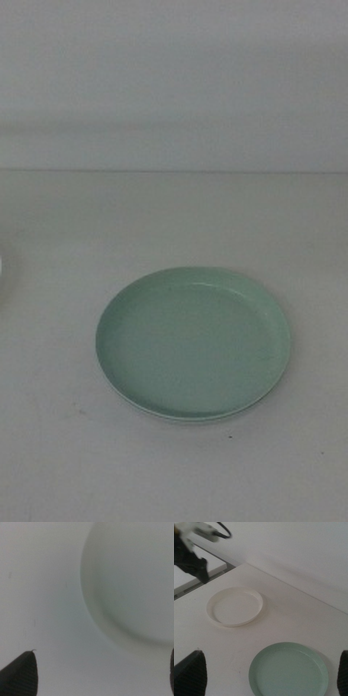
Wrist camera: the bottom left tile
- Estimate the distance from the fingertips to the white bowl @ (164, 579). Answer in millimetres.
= 158
